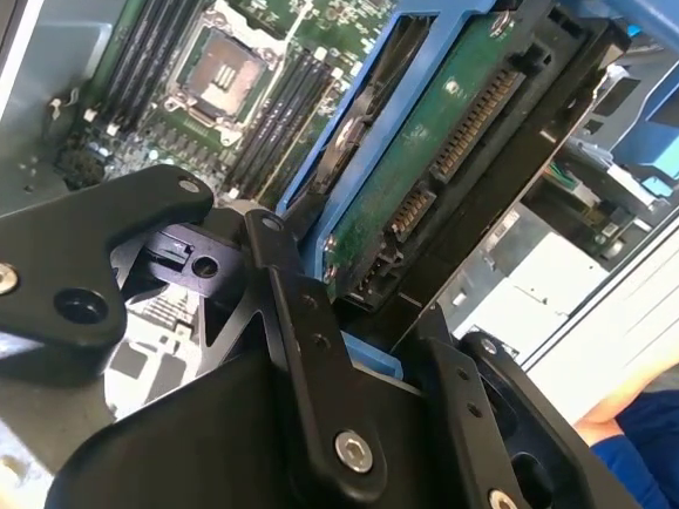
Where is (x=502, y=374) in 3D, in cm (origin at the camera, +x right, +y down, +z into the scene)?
(4.0, 2.9, 11.4)

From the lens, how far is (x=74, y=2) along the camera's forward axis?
29.0cm

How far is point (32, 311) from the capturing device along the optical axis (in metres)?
0.063

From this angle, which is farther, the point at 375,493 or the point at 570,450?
the point at 570,450

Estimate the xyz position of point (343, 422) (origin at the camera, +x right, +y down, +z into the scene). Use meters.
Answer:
(0.001, 0.025, 0.070)

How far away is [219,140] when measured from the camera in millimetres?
422

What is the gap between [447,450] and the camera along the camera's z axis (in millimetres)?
81

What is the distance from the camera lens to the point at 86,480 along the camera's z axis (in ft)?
0.177

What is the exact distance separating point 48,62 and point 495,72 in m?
0.310

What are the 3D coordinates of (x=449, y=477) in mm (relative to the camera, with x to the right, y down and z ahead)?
(18, 37, 78)

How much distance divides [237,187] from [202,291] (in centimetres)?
34.1

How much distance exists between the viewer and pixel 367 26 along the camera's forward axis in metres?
0.391

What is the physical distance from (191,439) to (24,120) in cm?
32.7

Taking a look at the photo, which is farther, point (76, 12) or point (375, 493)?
point (76, 12)

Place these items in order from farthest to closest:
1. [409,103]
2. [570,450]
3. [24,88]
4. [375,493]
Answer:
1. [24,88]
2. [409,103]
3. [570,450]
4. [375,493]

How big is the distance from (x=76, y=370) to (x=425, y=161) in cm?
8.3

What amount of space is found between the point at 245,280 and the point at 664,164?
1.043 feet

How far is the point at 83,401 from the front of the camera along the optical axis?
0.215ft

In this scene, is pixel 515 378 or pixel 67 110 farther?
pixel 67 110

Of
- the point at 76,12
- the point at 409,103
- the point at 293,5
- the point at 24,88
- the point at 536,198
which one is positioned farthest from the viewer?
the point at 536,198

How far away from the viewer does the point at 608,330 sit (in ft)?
1.985

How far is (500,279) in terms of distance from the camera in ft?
1.116

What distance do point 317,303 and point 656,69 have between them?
1.075 ft
